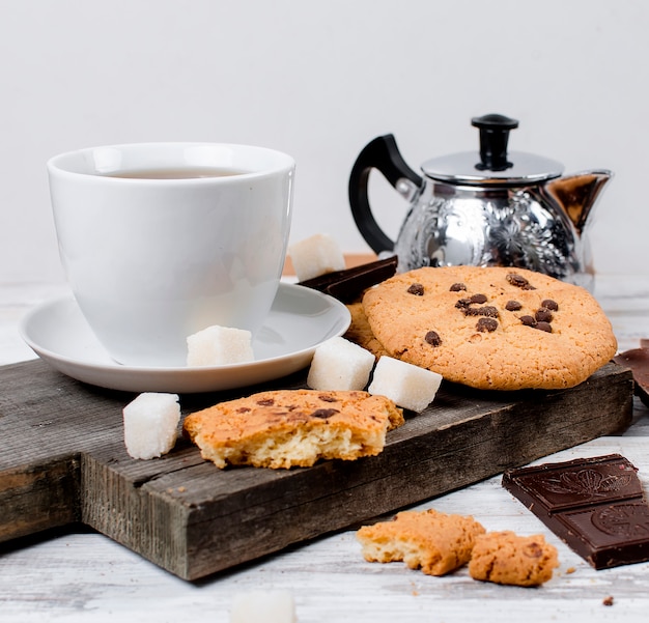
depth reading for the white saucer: 68 cm
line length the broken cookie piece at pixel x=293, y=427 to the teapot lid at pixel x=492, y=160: 30 cm
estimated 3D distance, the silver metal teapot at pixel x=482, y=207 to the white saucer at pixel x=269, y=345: 18 cm
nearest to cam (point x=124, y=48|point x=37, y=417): Point x=37, y=417
